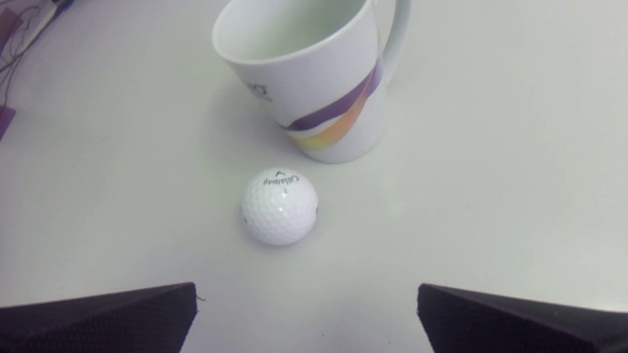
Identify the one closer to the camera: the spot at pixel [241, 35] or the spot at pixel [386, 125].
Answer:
Closer: the spot at pixel [241, 35]
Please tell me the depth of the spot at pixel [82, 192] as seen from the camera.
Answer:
12.2 inches from the camera.
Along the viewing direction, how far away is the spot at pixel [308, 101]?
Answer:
That's 6.7 inches.
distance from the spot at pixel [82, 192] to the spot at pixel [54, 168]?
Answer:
I'd say 3.7 inches.
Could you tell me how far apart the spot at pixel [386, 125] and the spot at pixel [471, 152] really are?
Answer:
About 2.2 inches.
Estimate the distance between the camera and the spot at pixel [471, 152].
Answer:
Looks like 8.0 inches.
